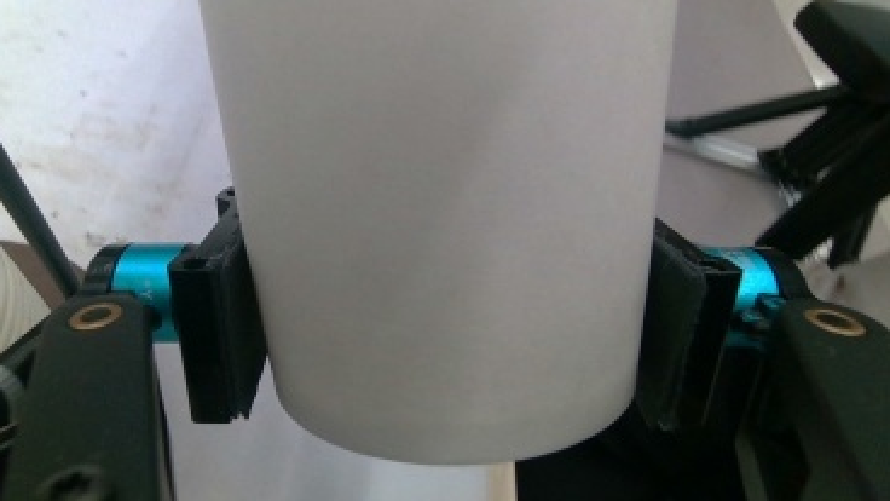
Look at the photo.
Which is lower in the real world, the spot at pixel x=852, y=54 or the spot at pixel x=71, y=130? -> the spot at pixel x=71, y=130
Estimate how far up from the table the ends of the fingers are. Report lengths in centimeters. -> 10 cm
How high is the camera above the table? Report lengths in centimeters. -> 20 cm
